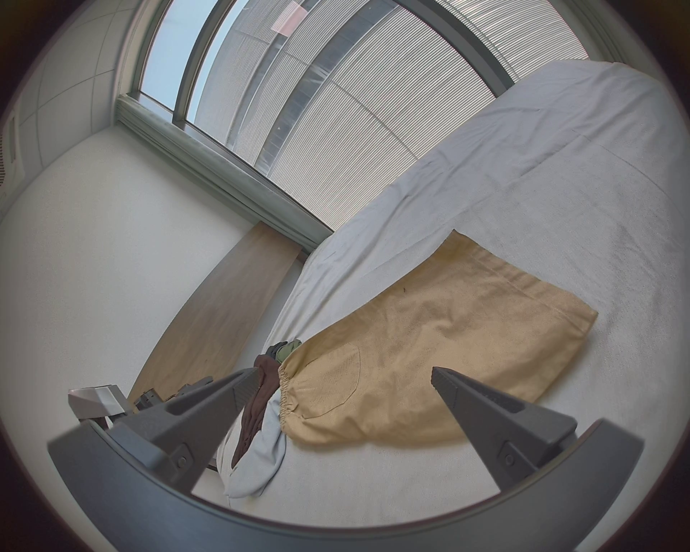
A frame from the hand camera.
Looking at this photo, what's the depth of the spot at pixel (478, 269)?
8.8 inches or so.

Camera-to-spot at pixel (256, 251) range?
Somewhere near 46.6 inches.

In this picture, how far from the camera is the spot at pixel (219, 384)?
Looks like 2.5 inches.

